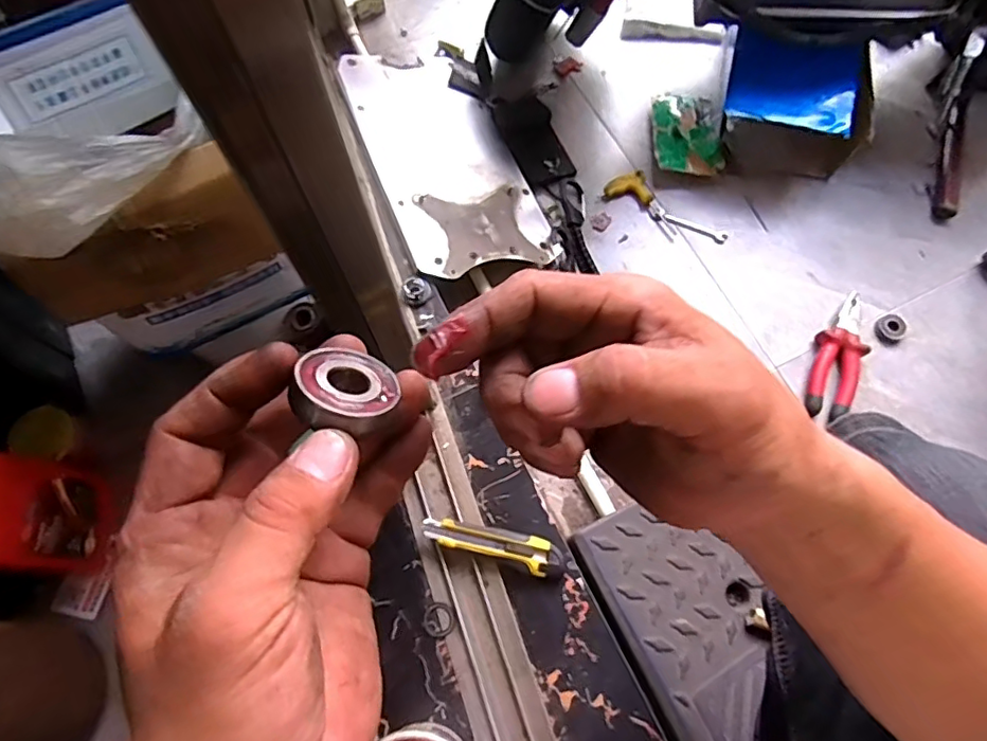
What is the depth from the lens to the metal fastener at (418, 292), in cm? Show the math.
Edges: (416, 276), (416, 307)
Actual size across the view ≈ 4.1 cm
Apparent size = 307 - 276 = 31 px
Focal length ≈ 590 px
Distance from the camera = focal length · actual size / apparent size = 590 · 4.1 / 31 = 78.0 cm
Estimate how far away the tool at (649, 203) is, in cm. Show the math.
Edges: (606, 184), (727, 236)
Actual size across the view ≈ 20.2 cm
Apparent size = √((727 - 606)² + (236 - 184)²) = 132 px
Distance from the camera = focal length · actual size / apparent size = 590 · 20.2 / 132 = 90.3 cm
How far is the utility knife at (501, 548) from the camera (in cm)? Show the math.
Edges: (423, 520), (564, 567)
Actual size across the view ≈ 16.4 cm
Apparent size = √((564 - 423)² + (567 - 520)²) = 149 px
Distance from the camera = focal length · actual size / apparent size = 590 · 16.4 / 149 = 64.9 cm
